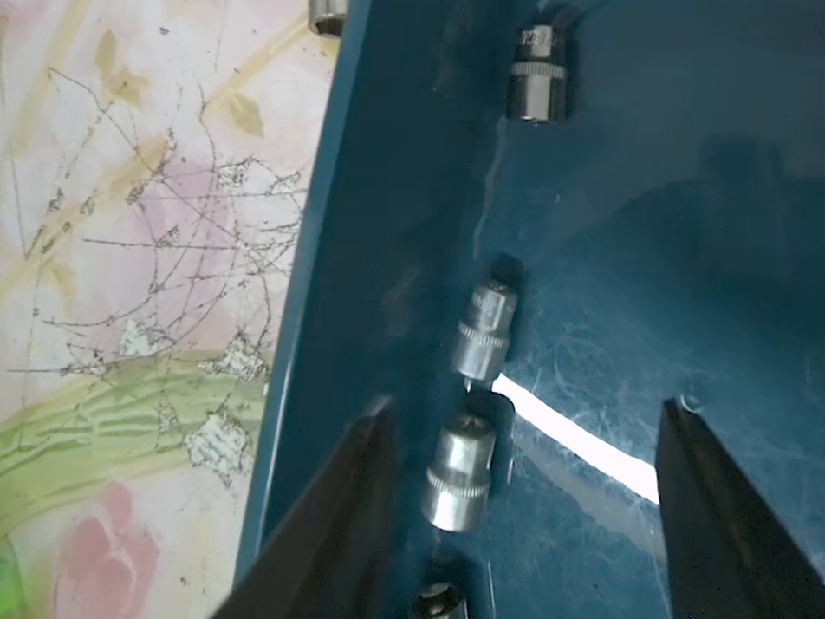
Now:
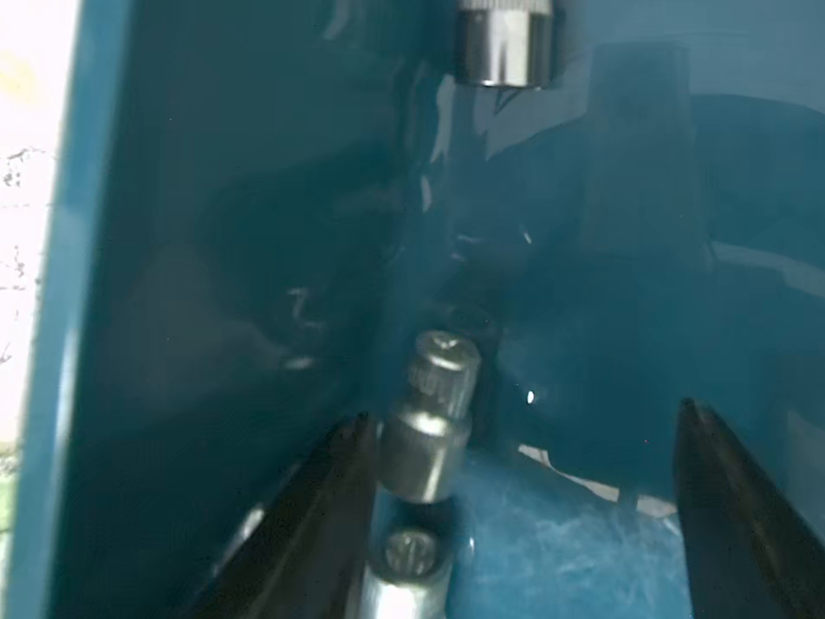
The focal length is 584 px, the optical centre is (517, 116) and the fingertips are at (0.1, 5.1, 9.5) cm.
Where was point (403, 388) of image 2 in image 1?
[466, 312]
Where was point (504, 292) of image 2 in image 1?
[532, 253]
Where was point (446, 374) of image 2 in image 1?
[492, 300]
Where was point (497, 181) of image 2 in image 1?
[531, 179]
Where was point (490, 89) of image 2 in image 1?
[527, 121]
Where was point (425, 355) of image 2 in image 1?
[480, 288]
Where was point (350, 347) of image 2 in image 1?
[435, 282]
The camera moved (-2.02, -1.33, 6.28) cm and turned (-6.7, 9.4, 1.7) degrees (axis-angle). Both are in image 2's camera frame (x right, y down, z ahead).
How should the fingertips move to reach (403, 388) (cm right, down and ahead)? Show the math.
Match in image 1: (466, 312)
Lens distortion: small
With the camera's turn undone = (466, 312) rotated by (6.7, -9.4, -1.7) degrees = (375, 245)
Disparity in y = 245 - 388 = -143 px
Pixels from centre = 245 - 116 = 129 px
Depth = (focal length * move down - pixels from centre * move ahead) / disparity = (584 * (-1.33) - 129 * 6.28) / (-143) = (-776.72 - 810.12) / (-143) = -1586.84 / (-143) = 11.1 cm
Right of the camera ≈ -2.2 cm
Down from the camera ≈ 4.8 cm
Offset = (right, down, depth) - fingertips = (-2.2, 4.8, 11.1) - (0.1, 5.1, 9.5) = (-2.3, -0.3, 1.6) cm
Would the fingertips close on that exact spot? maybe
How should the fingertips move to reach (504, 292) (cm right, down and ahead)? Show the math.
Match in image 1: (532, 253)
Lens distortion: small
With the camera's turn undone = (532, 253) rotated by (6.7, -9.4, -1.7) degrees = (439, 184)
Disparity in y = 184 - 292 = -108 px
Pixels from centre = 184 - 116 = 68 px
Depth = (focal length * move down - pixels from centre * move ahead) / disparity = (584 * (-1.33) - 68 * 6.28) / (-108) = (-776.72 - 427.04) / (-108) = -1203.76 / (-108) = 11.1 cm
Right of the camera ≈ -0.3 cm
Down from the camera ≈ 3.1 cm
Offset = (right, down, depth) - fingertips = (-0.3, 3.1, 11.1) - (0.1, 5.1, 9.5) = (-0.4, -2.0, 1.6) cm
Would the fingertips close on that exact spot? no
